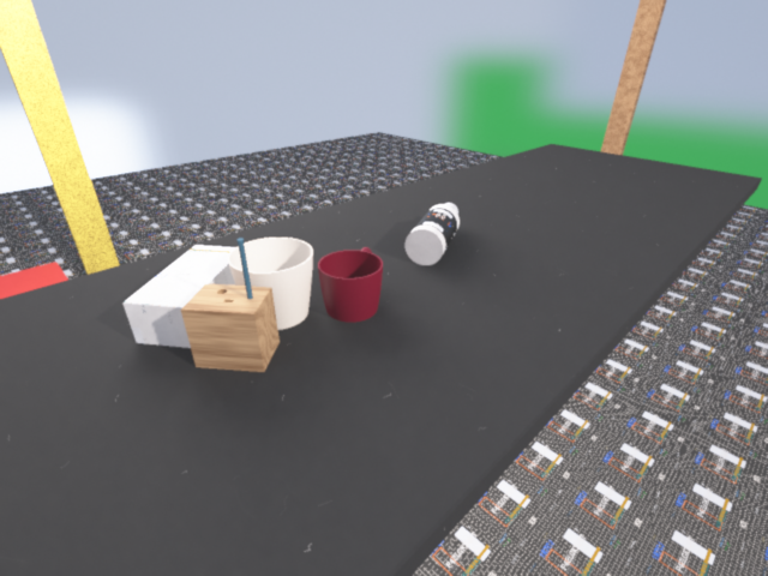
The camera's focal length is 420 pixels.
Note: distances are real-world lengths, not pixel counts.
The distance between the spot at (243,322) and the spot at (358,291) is 0.126 metres.
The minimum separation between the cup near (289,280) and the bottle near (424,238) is 0.163 metres.
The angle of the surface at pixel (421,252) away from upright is 0 deg.
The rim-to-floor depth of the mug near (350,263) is 0.056 metres.
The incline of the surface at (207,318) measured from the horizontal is 90 deg.
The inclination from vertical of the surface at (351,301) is 6 deg.
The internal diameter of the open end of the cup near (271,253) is 0.085 metres.
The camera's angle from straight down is 60 deg.
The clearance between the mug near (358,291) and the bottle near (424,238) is 0.069 metres.
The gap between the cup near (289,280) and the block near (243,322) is 0.010 metres.
